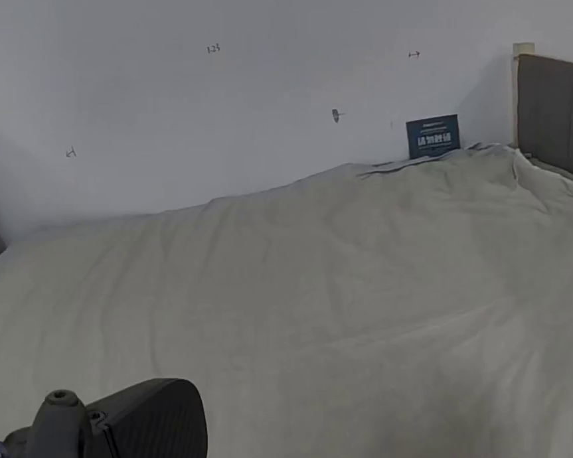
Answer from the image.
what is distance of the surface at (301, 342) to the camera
Its depth is about 588 millimetres.
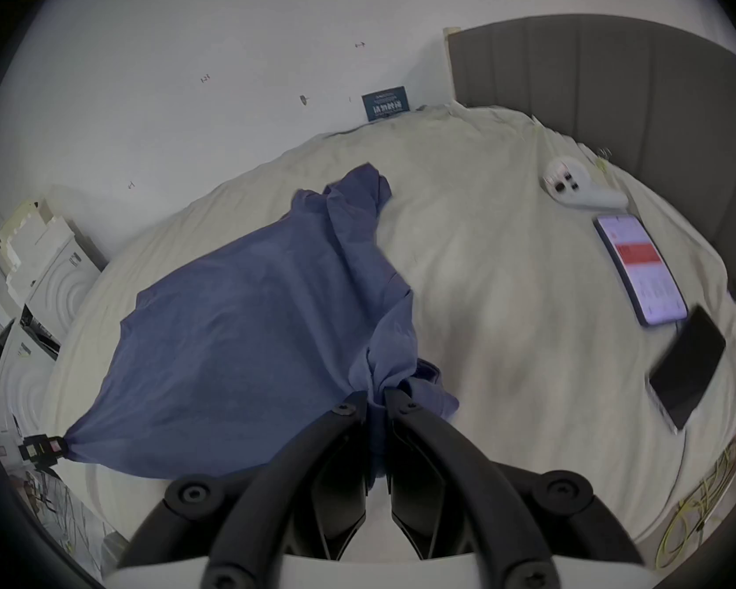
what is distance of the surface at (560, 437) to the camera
Its depth is about 127 millimetres.
